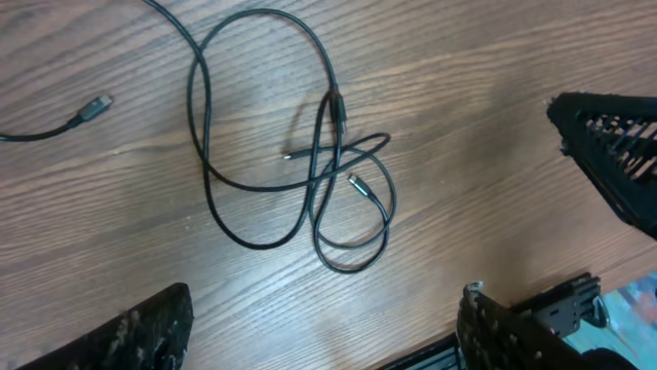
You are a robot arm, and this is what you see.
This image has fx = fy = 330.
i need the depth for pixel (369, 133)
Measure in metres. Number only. 0.36
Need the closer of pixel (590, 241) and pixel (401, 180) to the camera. pixel (401, 180)
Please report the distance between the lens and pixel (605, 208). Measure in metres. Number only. 0.48
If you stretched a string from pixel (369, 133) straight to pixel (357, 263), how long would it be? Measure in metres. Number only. 0.15
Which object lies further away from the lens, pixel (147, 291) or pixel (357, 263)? pixel (357, 263)
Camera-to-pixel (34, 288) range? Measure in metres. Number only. 0.31
